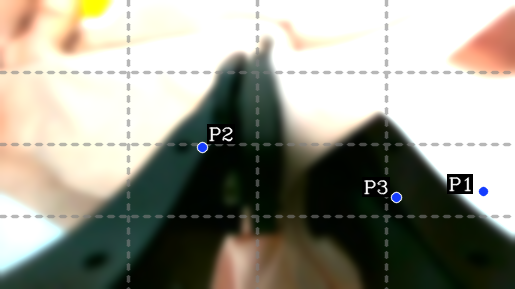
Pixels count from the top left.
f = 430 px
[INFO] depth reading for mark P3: 0.07 meters
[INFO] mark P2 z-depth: 0.08 meters
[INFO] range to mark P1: 0.16 meters
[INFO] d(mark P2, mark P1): 0.12 meters
